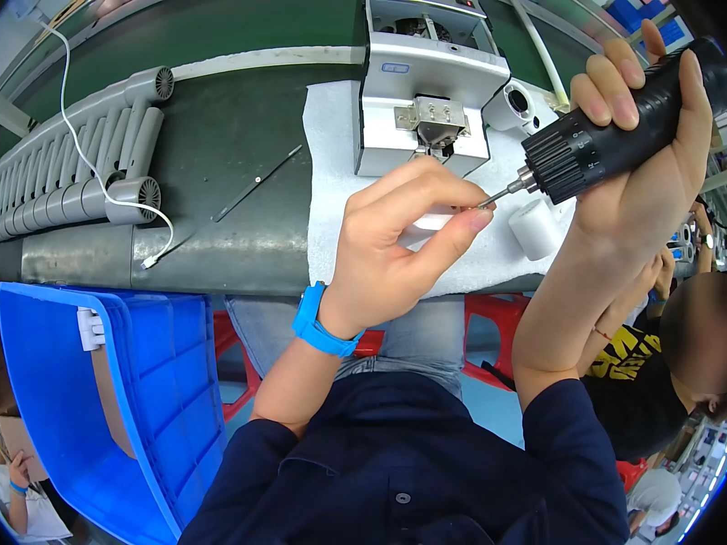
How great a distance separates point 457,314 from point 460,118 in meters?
0.38

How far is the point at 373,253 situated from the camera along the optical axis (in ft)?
0.45

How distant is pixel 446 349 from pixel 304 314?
36.7cm

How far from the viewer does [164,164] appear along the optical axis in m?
0.28

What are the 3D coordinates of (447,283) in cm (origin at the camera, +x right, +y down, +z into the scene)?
(9.5, 1.2, 30.9)

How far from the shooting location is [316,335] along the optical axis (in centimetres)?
18.9

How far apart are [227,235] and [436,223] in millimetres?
240

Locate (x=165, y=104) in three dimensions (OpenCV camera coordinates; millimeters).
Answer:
(-279, -241, 270)

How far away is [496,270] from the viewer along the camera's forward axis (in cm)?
31.8

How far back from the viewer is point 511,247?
321 millimetres

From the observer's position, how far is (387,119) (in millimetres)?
224

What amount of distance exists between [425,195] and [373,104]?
15.4 centimetres

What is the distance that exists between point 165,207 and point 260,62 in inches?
9.24

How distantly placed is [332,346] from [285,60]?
0.36m

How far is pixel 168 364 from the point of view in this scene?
0.37 m

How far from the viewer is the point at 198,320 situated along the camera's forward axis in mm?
501

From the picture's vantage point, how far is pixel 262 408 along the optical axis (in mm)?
269

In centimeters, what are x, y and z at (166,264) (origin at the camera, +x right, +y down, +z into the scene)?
(-23.5, -0.8, 27.6)
